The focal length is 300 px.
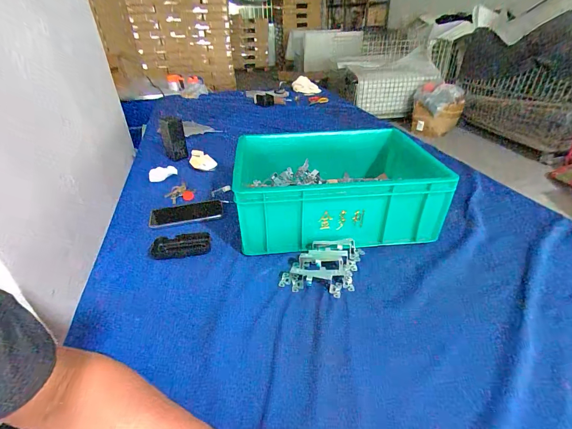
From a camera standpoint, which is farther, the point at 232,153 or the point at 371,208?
the point at 232,153

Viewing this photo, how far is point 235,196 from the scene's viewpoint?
20.25 inches

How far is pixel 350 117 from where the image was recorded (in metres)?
1.642

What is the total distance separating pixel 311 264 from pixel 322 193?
0.126 m

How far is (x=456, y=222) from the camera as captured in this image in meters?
0.655

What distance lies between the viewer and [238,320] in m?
0.512

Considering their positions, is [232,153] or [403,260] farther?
[232,153]

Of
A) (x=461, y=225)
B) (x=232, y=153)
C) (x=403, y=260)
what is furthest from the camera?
(x=232, y=153)

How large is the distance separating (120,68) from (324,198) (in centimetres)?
224.2

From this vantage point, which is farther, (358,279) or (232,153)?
(232,153)

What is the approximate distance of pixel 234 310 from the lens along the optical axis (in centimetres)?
52.3

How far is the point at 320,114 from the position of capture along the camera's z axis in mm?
1636

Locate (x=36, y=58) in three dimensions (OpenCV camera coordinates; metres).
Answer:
(-0.808, -0.506, 0.976)

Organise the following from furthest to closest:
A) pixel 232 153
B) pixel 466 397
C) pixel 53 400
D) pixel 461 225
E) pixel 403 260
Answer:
pixel 232 153 → pixel 461 225 → pixel 403 260 → pixel 466 397 → pixel 53 400

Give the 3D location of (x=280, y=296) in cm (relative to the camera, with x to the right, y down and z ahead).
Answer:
(-1.0, 14.1, 51.8)

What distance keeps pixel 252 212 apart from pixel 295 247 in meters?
0.117

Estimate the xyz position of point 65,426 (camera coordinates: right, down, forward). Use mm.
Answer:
(-215, 206, 293)

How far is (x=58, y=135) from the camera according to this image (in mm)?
1048

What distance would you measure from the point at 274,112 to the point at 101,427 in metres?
1.597

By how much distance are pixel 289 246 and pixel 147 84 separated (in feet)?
6.779

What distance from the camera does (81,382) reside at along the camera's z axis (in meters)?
0.309

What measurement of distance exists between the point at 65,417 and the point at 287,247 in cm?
39.2

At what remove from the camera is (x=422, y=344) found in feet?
1.469
